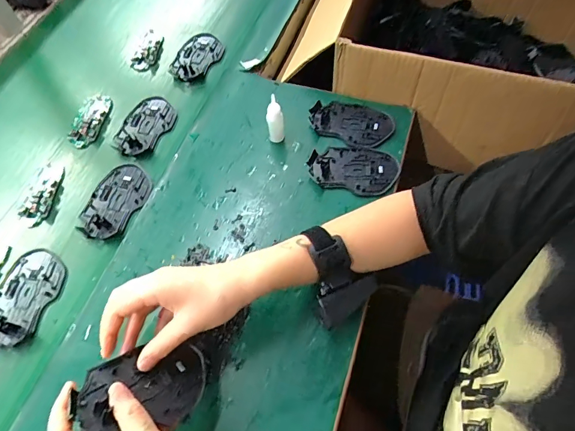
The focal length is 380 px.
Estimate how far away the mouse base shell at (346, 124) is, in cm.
54.5
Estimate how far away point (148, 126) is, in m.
0.562
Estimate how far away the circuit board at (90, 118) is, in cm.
58.0
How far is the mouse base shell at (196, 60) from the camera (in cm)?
63.8
